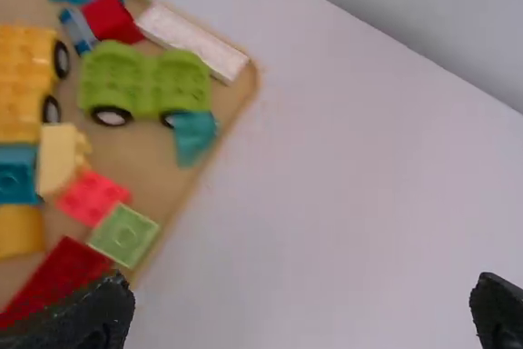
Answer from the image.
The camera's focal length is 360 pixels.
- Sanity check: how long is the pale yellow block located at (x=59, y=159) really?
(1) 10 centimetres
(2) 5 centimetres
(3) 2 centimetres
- 2
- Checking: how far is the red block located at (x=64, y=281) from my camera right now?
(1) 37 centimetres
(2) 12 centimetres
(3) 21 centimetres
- 3
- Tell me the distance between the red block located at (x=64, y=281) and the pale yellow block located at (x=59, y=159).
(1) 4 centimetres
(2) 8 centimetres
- 2
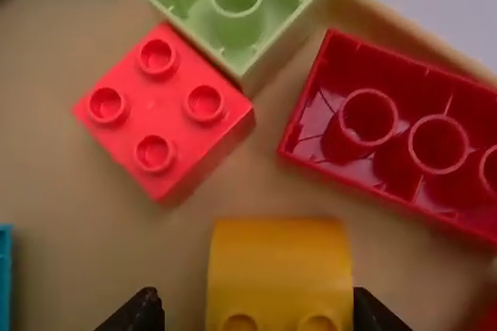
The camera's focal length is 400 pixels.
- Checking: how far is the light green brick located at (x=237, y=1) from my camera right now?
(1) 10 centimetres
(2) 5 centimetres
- 1
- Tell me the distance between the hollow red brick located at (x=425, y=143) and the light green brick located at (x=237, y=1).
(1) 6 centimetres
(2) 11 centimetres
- 1
